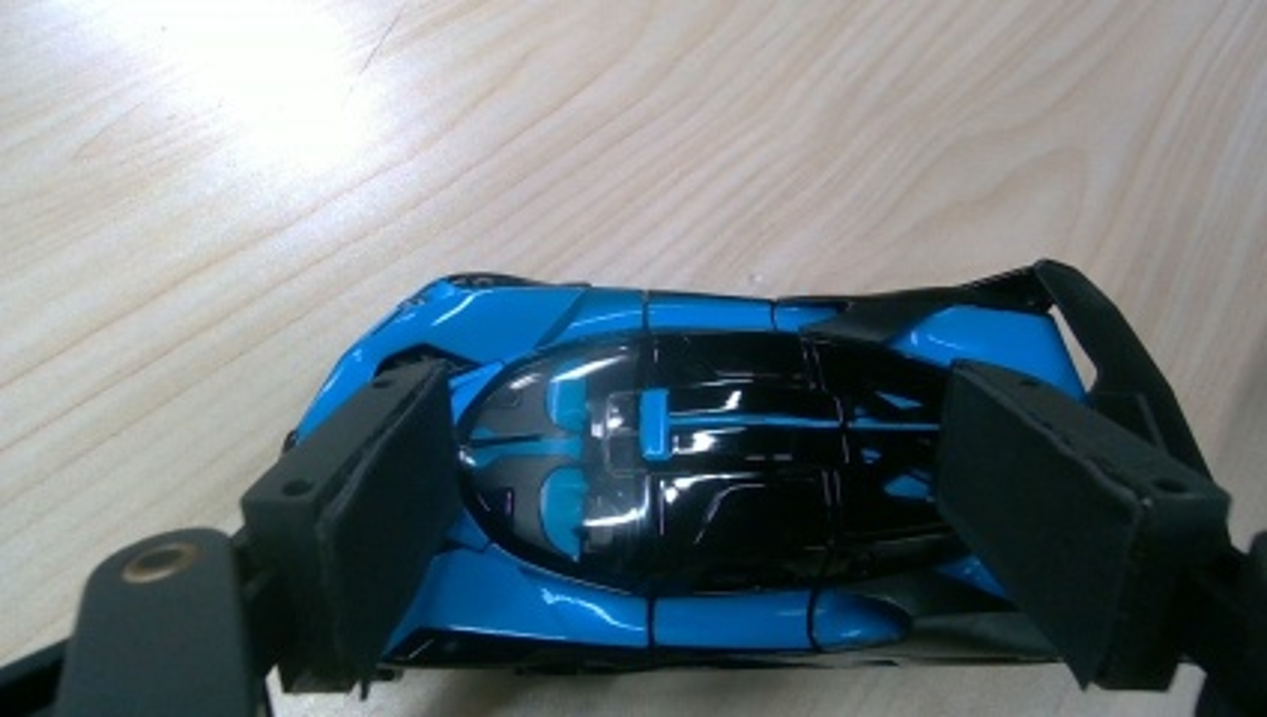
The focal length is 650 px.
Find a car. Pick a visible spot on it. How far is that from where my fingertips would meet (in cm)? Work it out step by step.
Where the fingertips would meet: pixel (689, 401), depth ≈ 11.4 cm
Car: pixel (700, 527), depth ≈ 9.4 cm
Ahead = object depth - fingertip depth = 9.4 - 11.4 = -2.0 cm
Right of the fingertips ≈ 0.0 cm
Down from the fingertips ≈ 1.7 cm
Distance = √(ahead² + right² + down²) = √((-2.0)² + 0.0² + 1.7²) = 2.6 cm
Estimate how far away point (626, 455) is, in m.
0.10
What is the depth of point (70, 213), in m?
0.15
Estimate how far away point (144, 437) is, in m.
0.12
